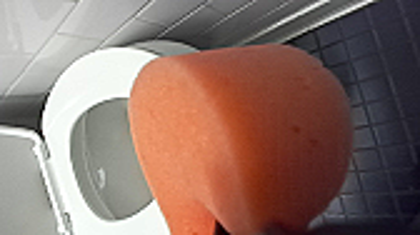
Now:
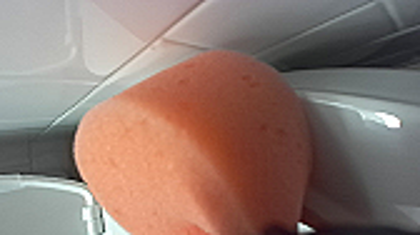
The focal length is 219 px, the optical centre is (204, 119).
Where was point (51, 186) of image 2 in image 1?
[8, 133]
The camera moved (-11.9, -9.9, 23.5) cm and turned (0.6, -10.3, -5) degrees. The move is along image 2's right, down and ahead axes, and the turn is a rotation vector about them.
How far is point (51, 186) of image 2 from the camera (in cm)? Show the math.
Same point in image 1: (8, 133)
Lens distortion: small
With the camera's turn undone = (8, 133) rotated by (-0.6, 10.3, 5) degrees = (69, 120)
Shift in y = 120 - 186 = -66 px
Pixels from centre = 120 - 119 = 1 px
Depth = (focal length × move down - pixels from centre × move ahead) / shift = (219 × (-9.9) - 1 × 23.5) / (-66) = (-2168.1 - 23.5) / (-66) = -2191.6 / (-66) = 33.2 cm
